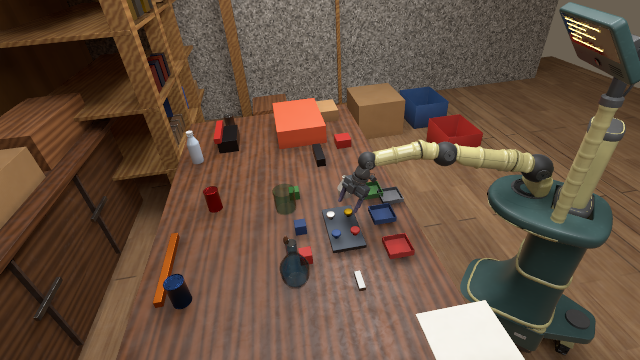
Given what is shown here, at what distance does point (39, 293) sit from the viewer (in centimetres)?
165.2

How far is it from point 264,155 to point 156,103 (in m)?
0.909

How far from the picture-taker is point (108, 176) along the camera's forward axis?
99.57 inches

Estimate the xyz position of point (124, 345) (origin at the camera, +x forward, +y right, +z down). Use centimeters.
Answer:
(111.6, -64.2, 54.3)

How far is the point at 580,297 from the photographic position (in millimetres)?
2014

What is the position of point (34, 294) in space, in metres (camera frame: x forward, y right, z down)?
(1.644, -1.380, 0.553)

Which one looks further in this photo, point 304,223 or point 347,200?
point 347,200

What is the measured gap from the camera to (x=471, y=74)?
184.88 inches

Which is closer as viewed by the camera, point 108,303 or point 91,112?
point 108,303

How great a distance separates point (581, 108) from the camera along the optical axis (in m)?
4.016

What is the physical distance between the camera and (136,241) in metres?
2.645

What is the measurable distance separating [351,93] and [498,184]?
253.1 centimetres

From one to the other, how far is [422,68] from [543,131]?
65.57 inches

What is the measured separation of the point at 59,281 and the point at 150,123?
113.3 cm

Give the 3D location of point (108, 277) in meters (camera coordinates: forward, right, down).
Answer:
(2.325, -1.446, 0.667)

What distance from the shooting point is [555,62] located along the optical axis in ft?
17.632

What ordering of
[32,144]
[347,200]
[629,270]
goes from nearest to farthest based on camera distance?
[347,200] < [32,144] < [629,270]

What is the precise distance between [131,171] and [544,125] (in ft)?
13.499

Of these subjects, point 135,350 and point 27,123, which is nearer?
point 135,350

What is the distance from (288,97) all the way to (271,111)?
0.698 metres

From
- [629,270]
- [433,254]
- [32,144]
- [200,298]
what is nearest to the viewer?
[200,298]

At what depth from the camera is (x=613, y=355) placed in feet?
5.697

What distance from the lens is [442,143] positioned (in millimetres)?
1351
